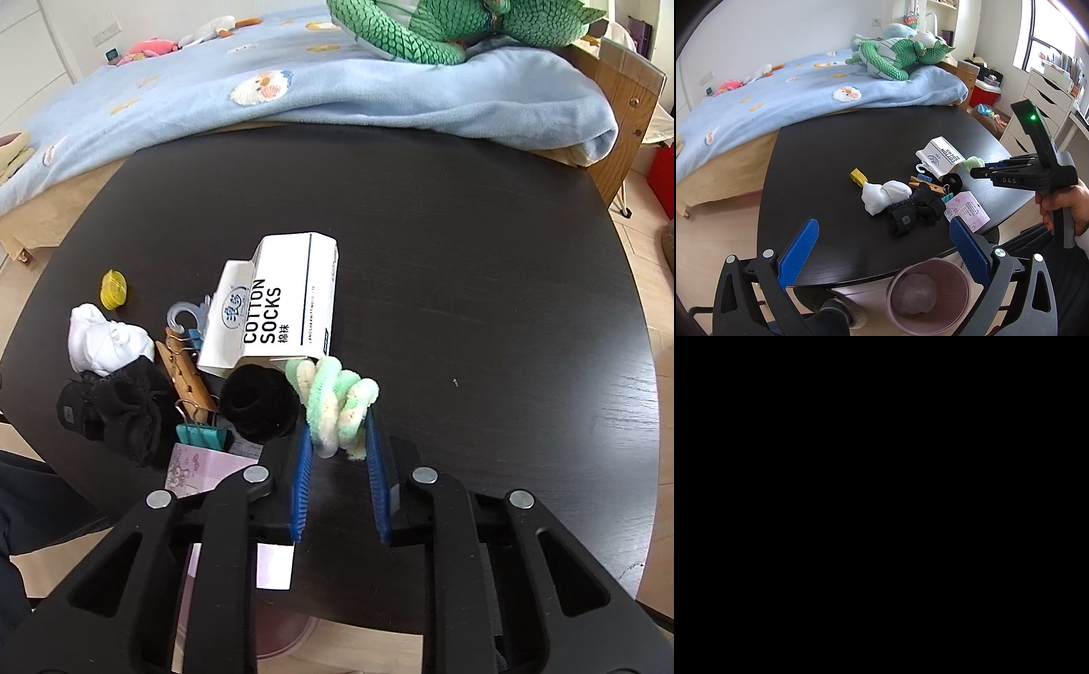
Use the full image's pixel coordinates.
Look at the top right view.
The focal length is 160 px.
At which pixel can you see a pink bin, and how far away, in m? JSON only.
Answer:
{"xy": [928, 295], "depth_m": 0.409}

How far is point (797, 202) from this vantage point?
228mm

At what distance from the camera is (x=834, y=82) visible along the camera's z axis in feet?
1.676

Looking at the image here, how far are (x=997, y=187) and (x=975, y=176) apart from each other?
97 millimetres

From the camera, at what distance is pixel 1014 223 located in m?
0.615

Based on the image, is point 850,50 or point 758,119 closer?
point 758,119

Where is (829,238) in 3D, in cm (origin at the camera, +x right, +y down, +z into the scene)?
(-7.6, 8.6, 19.7)

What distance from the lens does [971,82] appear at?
0.438 metres

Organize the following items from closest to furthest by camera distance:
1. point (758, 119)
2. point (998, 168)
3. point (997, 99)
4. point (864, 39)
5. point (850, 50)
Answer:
1. point (998, 168)
2. point (758, 119)
3. point (864, 39)
4. point (850, 50)
5. point (997, 99)

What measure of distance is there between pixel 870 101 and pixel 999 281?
1.500 ft

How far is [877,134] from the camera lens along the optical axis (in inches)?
13.68

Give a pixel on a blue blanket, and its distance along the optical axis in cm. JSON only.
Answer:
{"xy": [792, 96], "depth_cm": 41.1}

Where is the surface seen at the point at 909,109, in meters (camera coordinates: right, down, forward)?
(0.073, -0.193, 0.435)

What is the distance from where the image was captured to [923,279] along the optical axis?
438mm

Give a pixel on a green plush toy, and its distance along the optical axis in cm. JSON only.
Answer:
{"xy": [895, 57], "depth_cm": 44.1}

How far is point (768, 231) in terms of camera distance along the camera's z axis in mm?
190

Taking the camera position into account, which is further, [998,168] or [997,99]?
[997,99]

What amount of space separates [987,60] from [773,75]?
2.080m

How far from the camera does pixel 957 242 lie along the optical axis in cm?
9.5

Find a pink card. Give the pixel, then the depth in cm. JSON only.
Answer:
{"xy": [966, 211], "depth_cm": 20.9}

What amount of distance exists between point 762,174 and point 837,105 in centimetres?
37.8
